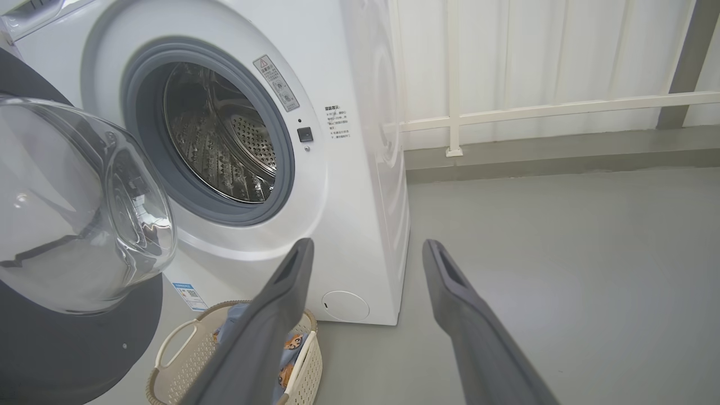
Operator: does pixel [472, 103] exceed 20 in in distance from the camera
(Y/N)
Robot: Y.
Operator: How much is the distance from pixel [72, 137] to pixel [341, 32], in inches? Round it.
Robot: 14
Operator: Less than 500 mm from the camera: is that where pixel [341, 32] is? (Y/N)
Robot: Y.
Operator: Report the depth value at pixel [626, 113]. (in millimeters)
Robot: 1122
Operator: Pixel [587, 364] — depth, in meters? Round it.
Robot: 0.50
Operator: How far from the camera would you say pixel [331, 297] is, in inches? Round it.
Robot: 24
